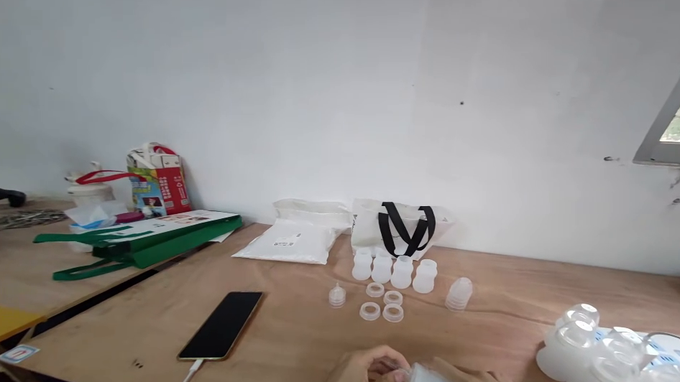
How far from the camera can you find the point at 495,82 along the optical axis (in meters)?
0.56

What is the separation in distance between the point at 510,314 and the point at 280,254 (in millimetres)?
602

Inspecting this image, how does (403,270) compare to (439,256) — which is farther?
(439,256)

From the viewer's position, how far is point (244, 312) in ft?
1.62

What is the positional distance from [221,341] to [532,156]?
0.90 meters

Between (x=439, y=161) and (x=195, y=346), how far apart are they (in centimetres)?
76.7

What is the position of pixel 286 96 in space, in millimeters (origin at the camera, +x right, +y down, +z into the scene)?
(-157, -381, 748)

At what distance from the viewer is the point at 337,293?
0.50 meters

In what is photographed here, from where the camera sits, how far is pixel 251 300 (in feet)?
1.72

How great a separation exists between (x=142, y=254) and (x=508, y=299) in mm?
942

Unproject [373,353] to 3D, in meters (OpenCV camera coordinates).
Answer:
(0.044, 0.285, 0.286)

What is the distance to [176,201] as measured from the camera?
3.141 feet

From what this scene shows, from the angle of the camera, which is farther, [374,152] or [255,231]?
[255,231]

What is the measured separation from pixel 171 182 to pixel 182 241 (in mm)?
325

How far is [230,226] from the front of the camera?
924 millimetres

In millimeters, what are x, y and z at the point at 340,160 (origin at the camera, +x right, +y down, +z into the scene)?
(5, -129, 753)

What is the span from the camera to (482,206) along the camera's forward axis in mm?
654

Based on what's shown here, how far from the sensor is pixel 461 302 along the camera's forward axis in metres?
0.46

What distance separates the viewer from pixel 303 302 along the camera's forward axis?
0.51 m

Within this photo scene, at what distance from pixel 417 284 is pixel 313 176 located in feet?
1.74
